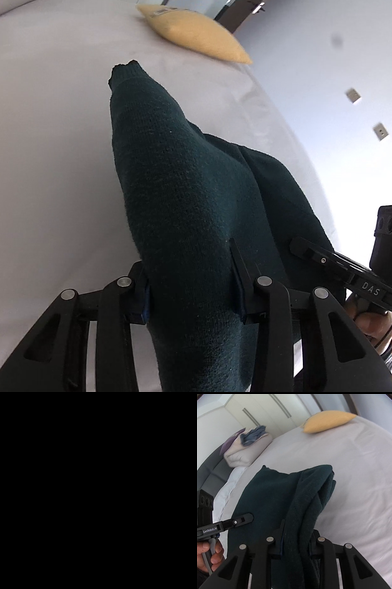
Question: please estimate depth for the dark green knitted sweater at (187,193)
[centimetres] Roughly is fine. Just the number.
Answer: 9

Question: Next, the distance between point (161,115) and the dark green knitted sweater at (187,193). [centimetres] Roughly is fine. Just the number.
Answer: 5

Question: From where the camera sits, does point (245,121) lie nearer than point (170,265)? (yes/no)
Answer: no

